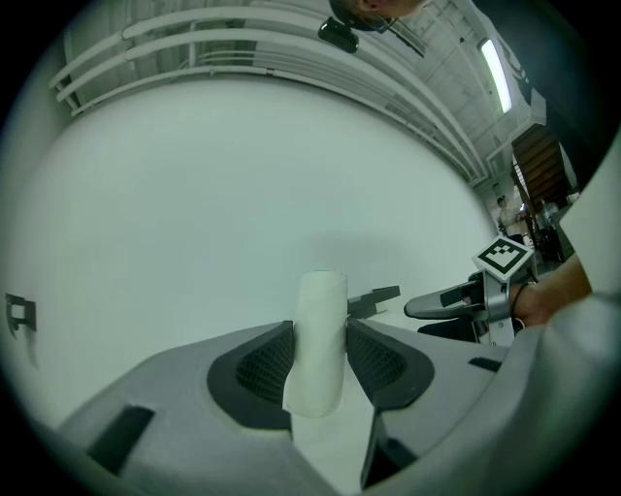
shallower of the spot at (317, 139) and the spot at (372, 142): the spot at (317, 139)
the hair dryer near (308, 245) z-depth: not in this picture
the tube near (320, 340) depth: 106 millimetres
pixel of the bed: not in view
